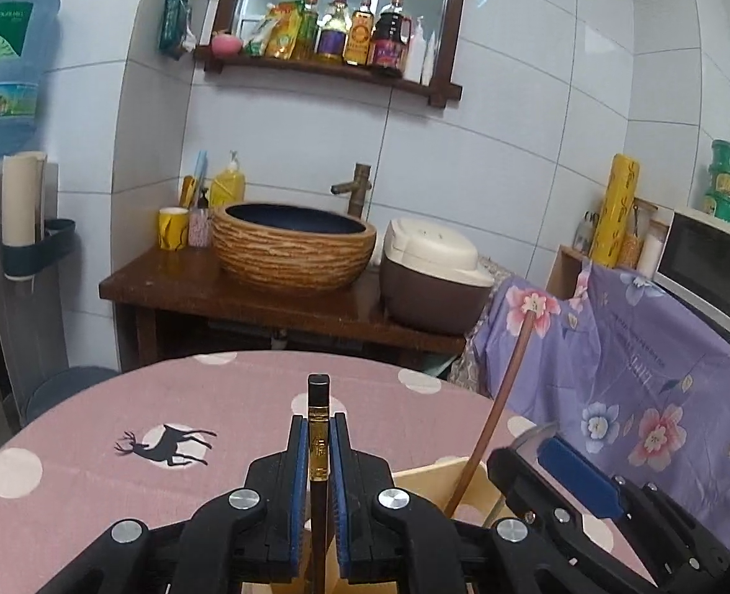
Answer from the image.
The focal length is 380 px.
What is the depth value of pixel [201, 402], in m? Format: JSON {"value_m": 0.420}
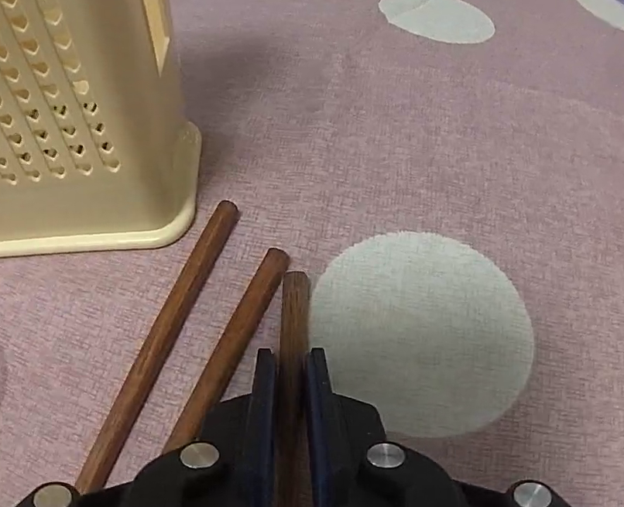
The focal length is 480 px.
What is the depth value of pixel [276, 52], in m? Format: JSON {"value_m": 0.223}
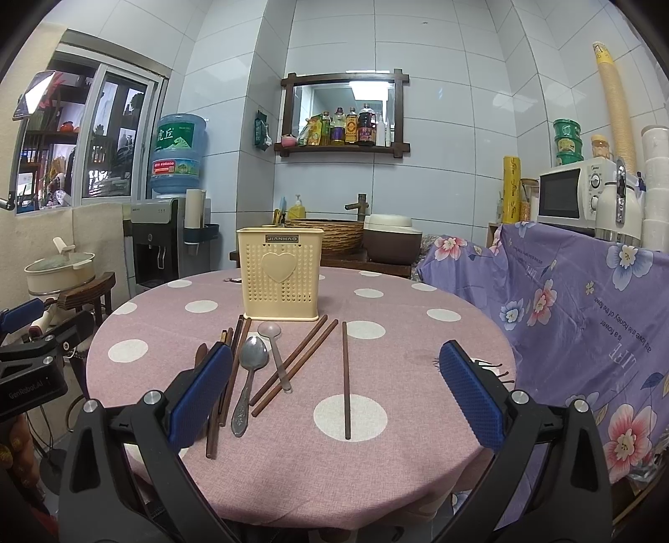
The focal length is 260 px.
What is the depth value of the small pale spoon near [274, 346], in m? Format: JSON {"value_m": 0.344}
